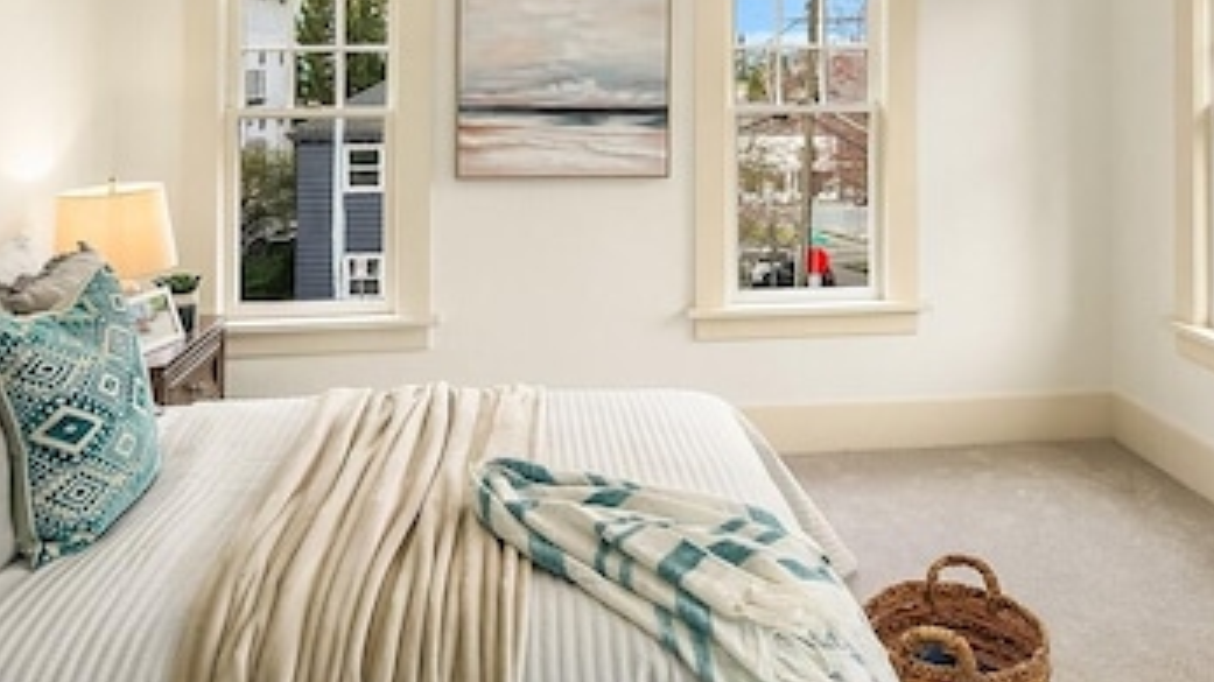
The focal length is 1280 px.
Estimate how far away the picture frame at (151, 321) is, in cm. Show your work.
Edges: (141, 289), (166, 363)
Actual size ≈ 23.4 cm
Apparent size = √((166 − 141)² + (363 − 289)²) = 78 px
Depth = focal length × actual size ÷ apparent size = 1280 × 23.4 ÷ 78 = 384.0 cm
